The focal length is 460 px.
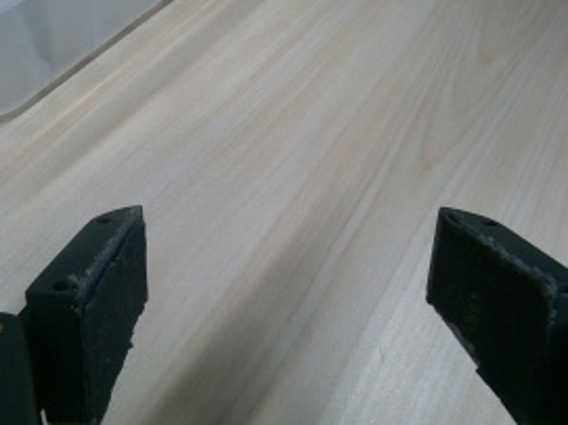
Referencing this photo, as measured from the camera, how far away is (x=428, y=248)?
17.8cm

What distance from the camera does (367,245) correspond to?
0.172 metres

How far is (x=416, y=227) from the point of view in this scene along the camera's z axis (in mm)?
181

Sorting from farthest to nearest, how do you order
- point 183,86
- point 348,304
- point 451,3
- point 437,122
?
1. point 451,3
2. point 437,122
3. point 183,86
4. point 348,304

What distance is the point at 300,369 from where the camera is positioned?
146 millimetres

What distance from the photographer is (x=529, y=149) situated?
0.212 metres

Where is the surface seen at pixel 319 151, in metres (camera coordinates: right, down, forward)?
(0.014, -0.025, 0.186)

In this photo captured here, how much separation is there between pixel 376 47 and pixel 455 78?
4.1 cm

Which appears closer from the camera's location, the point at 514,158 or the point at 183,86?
the point at 183,86

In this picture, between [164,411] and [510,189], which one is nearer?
[164,411]

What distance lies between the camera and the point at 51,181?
0.153 m

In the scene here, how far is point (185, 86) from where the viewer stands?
7.28 inches

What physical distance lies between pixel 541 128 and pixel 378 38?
88 millimetres

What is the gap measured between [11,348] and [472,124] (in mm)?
205

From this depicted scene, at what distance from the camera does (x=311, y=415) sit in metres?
0.141

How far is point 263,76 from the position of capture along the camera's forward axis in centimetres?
19.7

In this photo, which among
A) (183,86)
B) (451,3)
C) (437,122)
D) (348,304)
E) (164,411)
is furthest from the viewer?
(451,3)

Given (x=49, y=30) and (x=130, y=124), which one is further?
(x=130, y=124)

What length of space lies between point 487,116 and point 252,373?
0.523 ft

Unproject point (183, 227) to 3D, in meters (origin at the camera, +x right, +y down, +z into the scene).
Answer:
(-0.036, 0.005, 0.158)

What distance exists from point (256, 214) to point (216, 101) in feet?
0.174

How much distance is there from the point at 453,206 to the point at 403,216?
0.024 metres

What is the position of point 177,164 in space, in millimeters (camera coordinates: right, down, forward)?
(-40, -18, 168)
